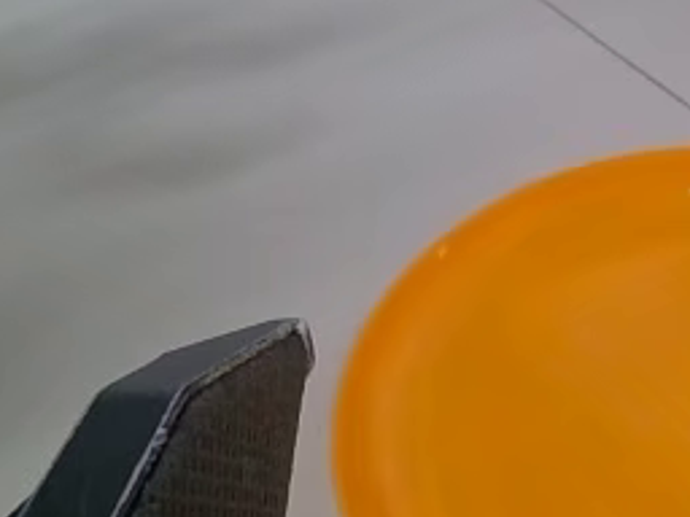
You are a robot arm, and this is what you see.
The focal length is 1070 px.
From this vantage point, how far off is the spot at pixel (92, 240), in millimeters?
417 mm

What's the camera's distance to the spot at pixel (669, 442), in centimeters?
27.9 cm

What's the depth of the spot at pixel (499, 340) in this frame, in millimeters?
322 mm

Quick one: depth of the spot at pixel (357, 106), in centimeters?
45.3 cm

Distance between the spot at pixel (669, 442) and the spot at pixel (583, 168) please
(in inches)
4.5 in

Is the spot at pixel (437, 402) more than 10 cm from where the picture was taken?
yes

